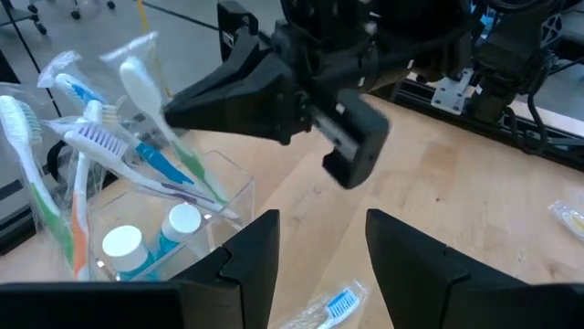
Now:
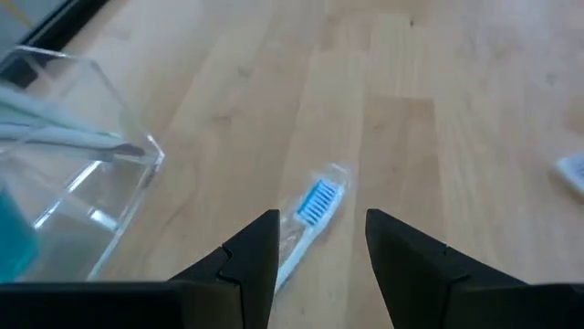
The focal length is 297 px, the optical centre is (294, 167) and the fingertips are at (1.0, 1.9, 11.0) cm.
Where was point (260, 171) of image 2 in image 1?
[311, 266]
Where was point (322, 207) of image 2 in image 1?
[343, 308]
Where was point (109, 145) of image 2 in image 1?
[230, 217]
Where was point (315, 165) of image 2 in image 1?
[346, 278]
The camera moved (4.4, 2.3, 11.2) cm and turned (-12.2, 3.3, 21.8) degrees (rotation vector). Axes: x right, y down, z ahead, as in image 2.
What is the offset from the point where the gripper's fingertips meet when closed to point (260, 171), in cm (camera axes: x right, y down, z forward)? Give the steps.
Match in image 1: (311, 266)
Lens distortion: small
With the camera's turn undone = (311, 266) rotated by (12.2, -3.3, -21.8) degrees = (316, 191)
Disparity in x = 316 - 260 = 56 px
Pixels from centre = 316 - 294 = 22 px
Depth = (focal length * move right - pixels from centre * move ahead) / disparity = (297 * 4.4 - 22 * 11.2) / 56 = (1306.8 - 246.4) / 56 = 1060.4 / 56 = 18.9 cm
Right of the camera = (x - centre x) * depth / focal length = (260 - 294) * 18.9 / 297 = -2.2 cm
Down from the camera = (y - centre y) * depth / focal length = (171 - 167) * 18.9 / 297 = 0.3 cm
From the fingertips = (right, down, depth) - fingertips = (-2.2, 0.3, 18.9) - (1.0, 1.9, 11.0) = (-3.2, -1.6, 7.9) cm
Between the fingers? no
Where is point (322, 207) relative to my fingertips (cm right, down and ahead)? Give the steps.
Match in image 1: (343, 308)
Lens distortion: small
With the camera's turn undone = (343, 308) rotated by (12.2, -3.3, -21.8) degrees = (357, 215)
Disparity in x = 357 - 322 = 35 px
Pixels from centre = 357 - 294 = 63 px
Depth = (focal length * move right - pixels from centre * move ahead) / disparity = (297 * 4.4 - 63 * 11.2) / 35 = (1306.8 - 705.6) / 35 = 601.2 / 35 = 17.2 cm
Right of the camera = (x - centre x) * depth / focal length = (322 - 294) * 17.2 / 297 = 1.6 cm
Down from the camera = (y - centre y) * depth / focal length = (207 - 167) * 17.2 / 297 = 2.3 cm
From the fingertips = (right, down, depth) - fingertips = (1.6, 2.3, 17.2) - (1.0, 1.9, 11.0) = (0.6, 0.4, 6.2) cm
Between the fingers? no
